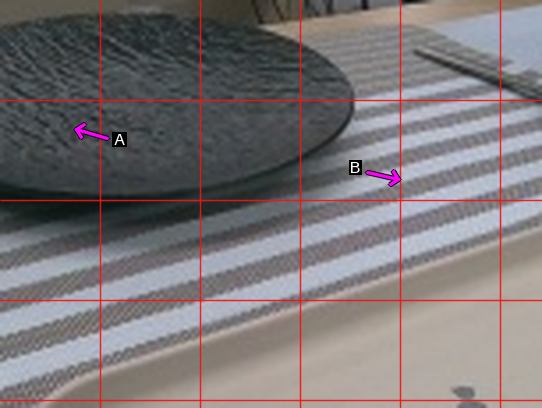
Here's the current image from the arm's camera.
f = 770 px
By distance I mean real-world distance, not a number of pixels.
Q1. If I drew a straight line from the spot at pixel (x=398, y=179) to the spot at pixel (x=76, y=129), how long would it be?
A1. I'd say 14.1 cm.

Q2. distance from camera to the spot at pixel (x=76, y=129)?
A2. It's about 33.7 cm away.

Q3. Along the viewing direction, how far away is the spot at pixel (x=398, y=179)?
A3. 33.8 cm from the camera.

